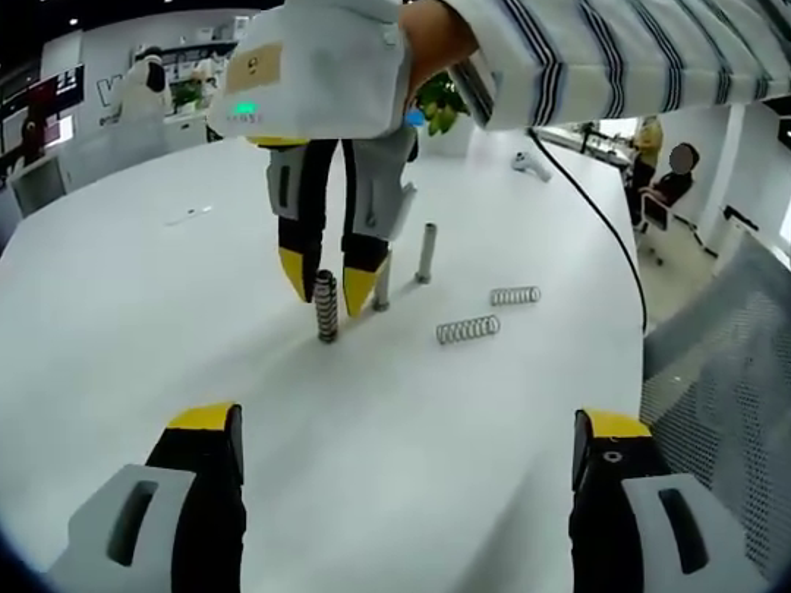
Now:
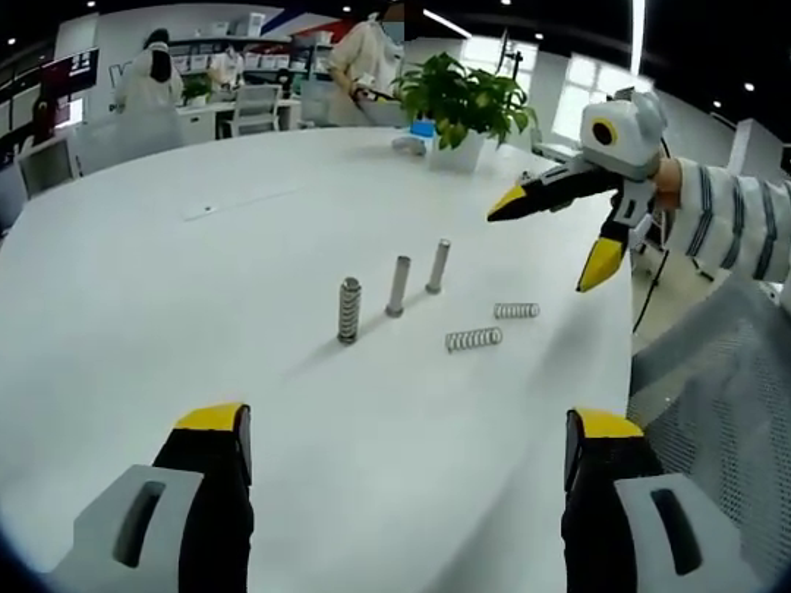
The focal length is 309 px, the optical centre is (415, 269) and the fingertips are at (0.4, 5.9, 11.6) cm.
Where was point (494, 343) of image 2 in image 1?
[491, 332]
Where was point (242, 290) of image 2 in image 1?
[223, 291]
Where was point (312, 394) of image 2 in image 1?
[294, 397]
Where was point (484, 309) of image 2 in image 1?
[478, 297]
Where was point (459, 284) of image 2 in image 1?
[450, 271]
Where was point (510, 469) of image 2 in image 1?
[524, 467]
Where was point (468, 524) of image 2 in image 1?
[485, 524]
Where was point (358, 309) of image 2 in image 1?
[335, 304]
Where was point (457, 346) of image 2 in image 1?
[450, 338]
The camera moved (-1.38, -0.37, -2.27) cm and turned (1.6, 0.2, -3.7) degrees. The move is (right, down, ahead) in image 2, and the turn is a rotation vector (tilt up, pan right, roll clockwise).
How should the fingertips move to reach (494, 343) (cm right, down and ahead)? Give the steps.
Match in image 1: (491, 332)
Lens distortion: small
With the camera's turn undone = (491, 332) rotated by (-1.6, -0.2, 3.7) degrees = (486, 346)
Disparity in x = 486 − 494 = -8 px, too small to triangulate
Estimated depth ≈ 27.4 cm
Right of the camera ≈ 7.3 cm
Down from the camera ≈ 6.9 cm
Offset = (right, down, depth) − fingertips = (7.3, 6.9, 27.4) − (0.4, 5.9, 11.6) = (6.9, 1.0, 15.8) cm
Would the fingertips close on that exact spot? no
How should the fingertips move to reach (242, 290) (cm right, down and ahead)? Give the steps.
Match in image 1: (223, 291)
Lens distortion: too large to triangulate
Estimated depth ≈ 27.1 cm
Right of the camera ≈ -17.1 cm
Down from the camera ≈ 2.1 cm
Offset = (right, down, depth) − fingertips = (-17.1, 2.1, 27.1) − (0.4, 5.9, 11.6) = (-17.5, -3.8, 15.5) cm
Would the fingertips close on that exact spot? no
